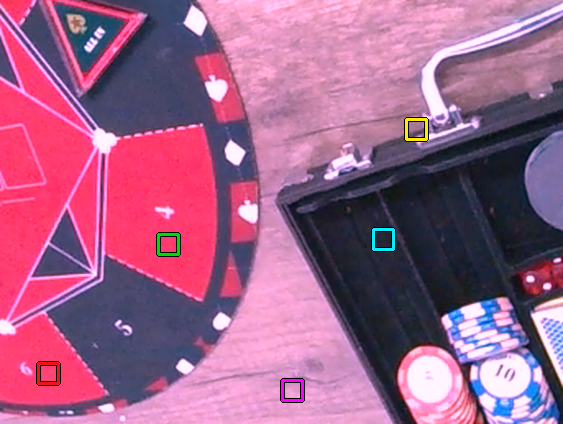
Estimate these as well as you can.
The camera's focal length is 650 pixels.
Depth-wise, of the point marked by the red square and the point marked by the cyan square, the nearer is the point marked by the cyan square.
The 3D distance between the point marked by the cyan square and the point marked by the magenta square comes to 15 centimeters.
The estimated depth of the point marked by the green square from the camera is 44 centimeters.
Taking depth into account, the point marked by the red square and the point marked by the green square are 19 centimeters apart.
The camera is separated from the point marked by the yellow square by 37 centimeters.
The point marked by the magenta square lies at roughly 49 centimeters from the camera.
